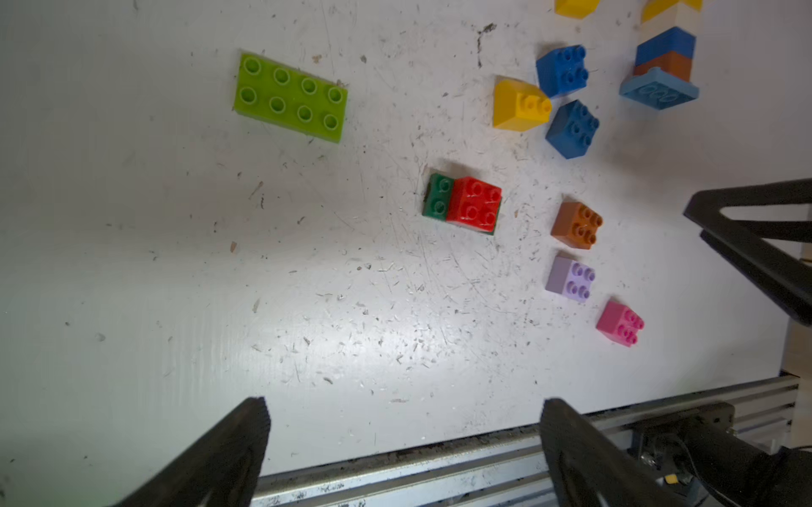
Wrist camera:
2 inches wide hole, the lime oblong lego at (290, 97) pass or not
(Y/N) Y
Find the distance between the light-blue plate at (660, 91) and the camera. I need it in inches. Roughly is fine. 10 inches
